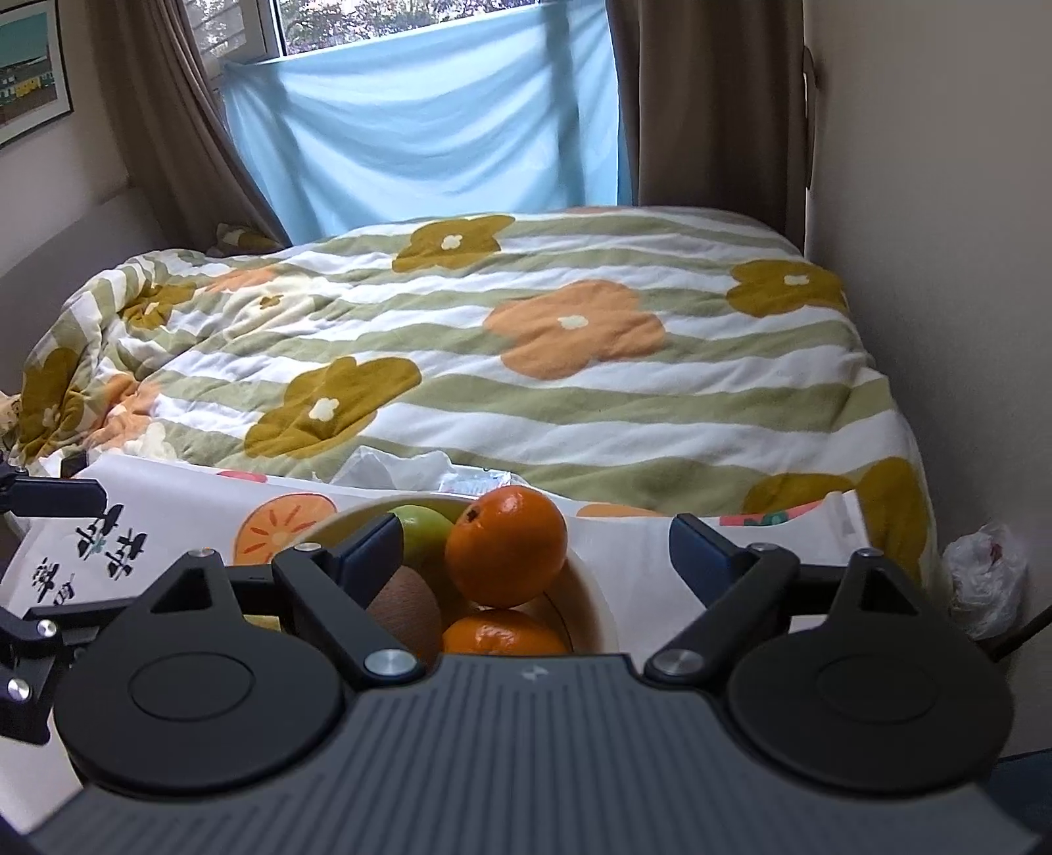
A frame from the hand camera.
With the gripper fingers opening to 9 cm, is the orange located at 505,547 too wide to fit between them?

Nope

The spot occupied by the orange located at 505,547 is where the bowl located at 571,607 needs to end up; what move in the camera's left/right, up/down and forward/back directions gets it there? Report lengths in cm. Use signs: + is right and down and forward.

[-2.9, -3.4, -1.5]

